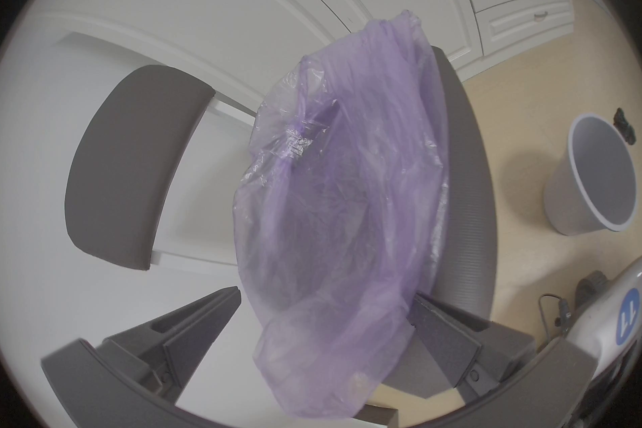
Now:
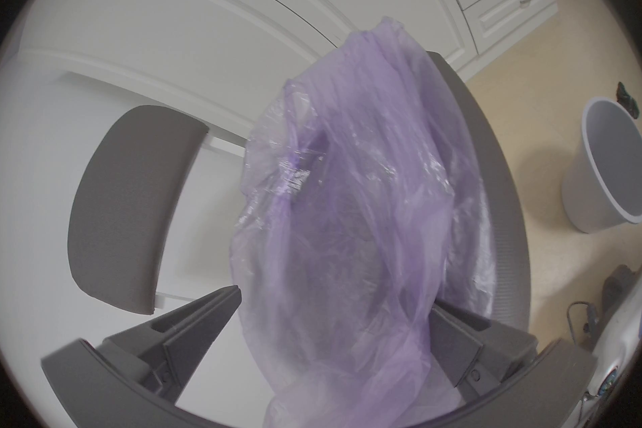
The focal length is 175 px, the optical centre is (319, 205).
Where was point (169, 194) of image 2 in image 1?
[173, 151]
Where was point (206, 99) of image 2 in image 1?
[213, 65]
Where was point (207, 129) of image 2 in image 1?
[214, 92]
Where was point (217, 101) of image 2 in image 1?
[224, 67]
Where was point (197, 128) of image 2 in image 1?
[205, 90]
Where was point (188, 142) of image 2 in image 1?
[195, 103]
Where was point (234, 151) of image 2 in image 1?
[238, 116]
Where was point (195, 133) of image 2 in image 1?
[202, 95]
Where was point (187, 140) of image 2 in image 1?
[194, 101]
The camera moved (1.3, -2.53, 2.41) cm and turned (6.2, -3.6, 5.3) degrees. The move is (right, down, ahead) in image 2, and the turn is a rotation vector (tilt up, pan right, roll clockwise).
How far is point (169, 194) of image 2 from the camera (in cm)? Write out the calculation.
Match in image 1: (173, 151)
Lens distortion: too large to triangulate
Depth ≈ 24.7 cm
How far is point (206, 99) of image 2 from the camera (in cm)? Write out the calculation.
Match in image 1: (213, 65)
Lens distortion: too large to triangulate
Depth ≈ 40.7 cm
